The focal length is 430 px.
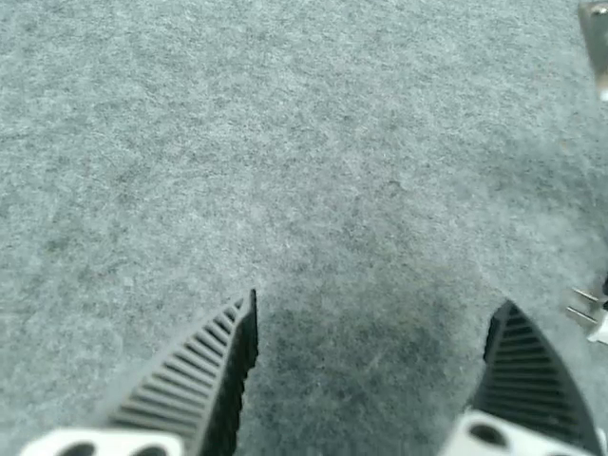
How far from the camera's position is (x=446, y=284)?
16.9 cm

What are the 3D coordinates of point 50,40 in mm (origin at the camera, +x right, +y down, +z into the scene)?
(-100, -77, 178)

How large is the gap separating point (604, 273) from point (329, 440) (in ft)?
0.455

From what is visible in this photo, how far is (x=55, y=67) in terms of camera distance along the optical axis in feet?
0.572

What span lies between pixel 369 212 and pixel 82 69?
0.428 ft

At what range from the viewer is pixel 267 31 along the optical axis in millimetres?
201

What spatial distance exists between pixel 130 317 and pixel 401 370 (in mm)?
98

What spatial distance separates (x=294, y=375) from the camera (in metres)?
0.149

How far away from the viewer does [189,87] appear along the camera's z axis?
183mm

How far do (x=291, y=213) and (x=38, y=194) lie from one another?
93mm

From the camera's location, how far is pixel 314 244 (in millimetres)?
168

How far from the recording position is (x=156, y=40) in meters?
0.188

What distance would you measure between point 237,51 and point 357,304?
0.123 m

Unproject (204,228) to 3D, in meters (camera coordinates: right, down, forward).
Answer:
(-0.034, 0.001, 0.165)

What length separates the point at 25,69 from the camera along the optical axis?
0.563ft

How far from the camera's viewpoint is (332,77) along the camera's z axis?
0.641 feet

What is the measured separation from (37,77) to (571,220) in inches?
9.09

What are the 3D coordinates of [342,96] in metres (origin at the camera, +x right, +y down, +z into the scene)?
(0.021, -0.058, 0.191)
